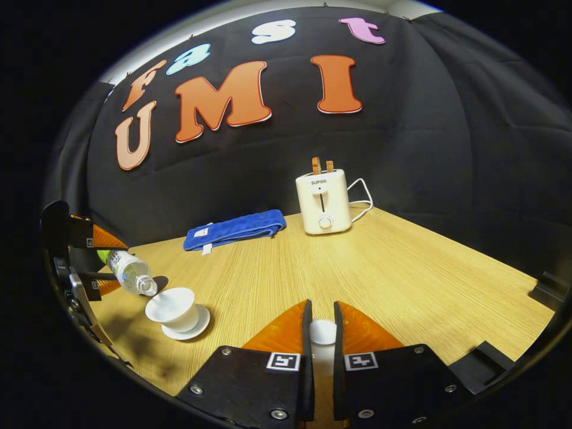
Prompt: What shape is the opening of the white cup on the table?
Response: Round

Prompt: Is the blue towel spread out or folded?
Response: The blue towel is folded.

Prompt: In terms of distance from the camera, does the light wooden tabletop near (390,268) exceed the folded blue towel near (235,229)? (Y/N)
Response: N

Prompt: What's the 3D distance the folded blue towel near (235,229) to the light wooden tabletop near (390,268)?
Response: 48.1 cm

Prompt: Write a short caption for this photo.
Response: A gripper faces a wooden table with a toaster, a towel, a bottle and a white cup, in front of a black backdrop with colourful letters.

